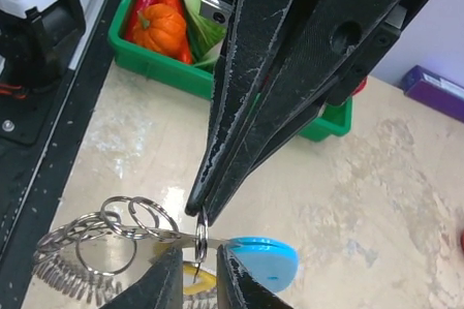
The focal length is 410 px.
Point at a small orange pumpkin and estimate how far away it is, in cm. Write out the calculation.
Pixel: (158, 30)
Edges: (138, 20), (184, 36)
Size in the image = √((184 - 138)² + (36 - 20)²) = 49 px
Physical size ≈ 6.5 cm
Distance from the camera = focal length × physical size / size in the image = 410 × 6.5 / 49 = 54.4 cm
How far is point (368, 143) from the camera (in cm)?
69.7
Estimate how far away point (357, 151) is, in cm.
68.2
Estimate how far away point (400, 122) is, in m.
0.740
